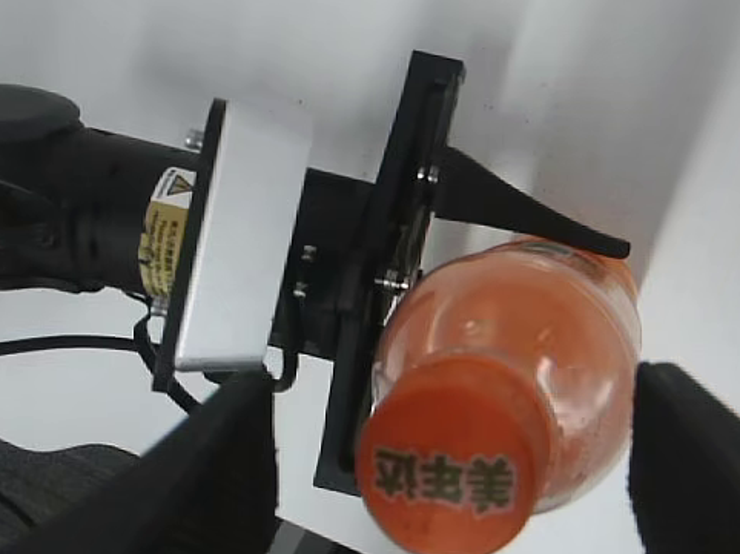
If this photo were cut into a left photo and a right photo, which one, left or right, would the bottle @ (505, 364) mostly fit into?
Right
Scanning this photo from top to bottom, which do you reach first, the bottle @ (505, 364) or the cap @ (453, 451)?
The bottle
